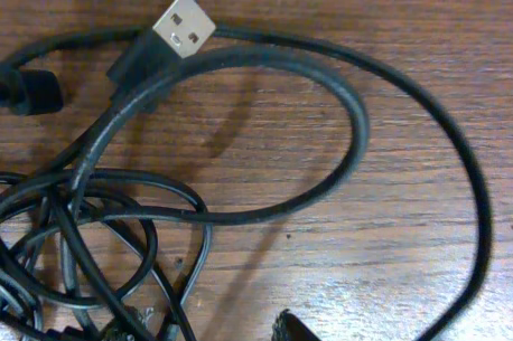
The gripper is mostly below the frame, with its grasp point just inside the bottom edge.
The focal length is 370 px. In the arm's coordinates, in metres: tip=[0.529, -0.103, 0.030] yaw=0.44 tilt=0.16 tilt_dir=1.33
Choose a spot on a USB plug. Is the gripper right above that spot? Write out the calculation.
USB plug: at (168, 43)
Where the gripper would land: (203, 267)
Offset right in the picture: about -0.010 m
Offset up in the picture: about 0.071 m
Picture right, in the arm's axes = (cos(yaw), sin(yaw)) = (cos(0.44), sin(0.44)) = (0.905, 0.426)
Picture up, in the arm's axes = (-sin(yaw), cos(yaw)) = (-0.426, 0.905)
Move = offset right * picture right + offset up * picture up = -0.010 * (0.905, 0.426) + 0.071 * (-0.426, 0.905) = (-0.039, 0.060) m
Target = tip + move = (0.529, -0.103) + (-0.039, 0.060) = (0.490, -0.043) m
Distance to move = sqrt((-0.039)^2 + 0.060^2) = 0.072 m
Lined up (within 0.02 m)? 0.072 >= 0.02, so no
